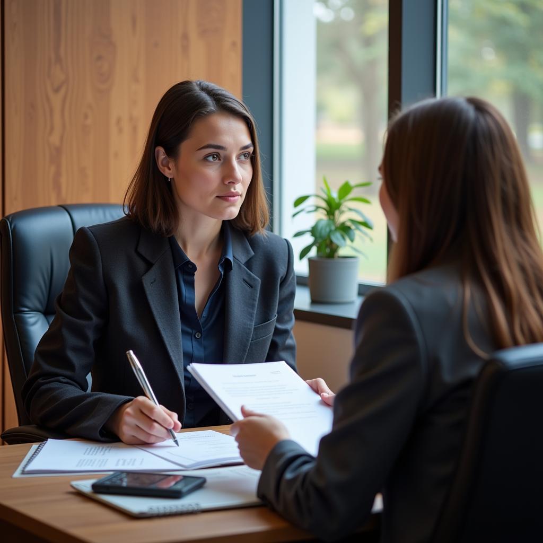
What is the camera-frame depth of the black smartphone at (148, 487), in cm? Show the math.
Edges: (94, 482), (201, 487)
Real span parallel to the image plane ≈ 14.8 cm
Span in the image = √((201 - 94)² + (487 - 482)²) = 107 px
Focal length ≈ 1300 px
Depth = focal length × real span / span in the image = 1300 × 14.8 / 107 = 179.8 cm
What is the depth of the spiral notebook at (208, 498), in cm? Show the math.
Edges: (80, 493), (259, 476)
Real span parallel to the image plane ≈ 24.6 cm
Span in the image = √((259 - 80)² + (493 - 476)²) = 180 px
Depth = focal length × real span / span in the image = 1300 × 24.6 / 180 = 177.7 cm
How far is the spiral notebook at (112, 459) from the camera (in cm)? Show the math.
Edges: (23, 470), (182, 467)
Real span parallel to the image plane ≈ 23.7 cm
Span in the image = √((182 - 23)² + (470 - 467)²) = 159 px
Depth = focal length × real span / span in the image = 1300 × 23.7 / 159 = 193.8 cm
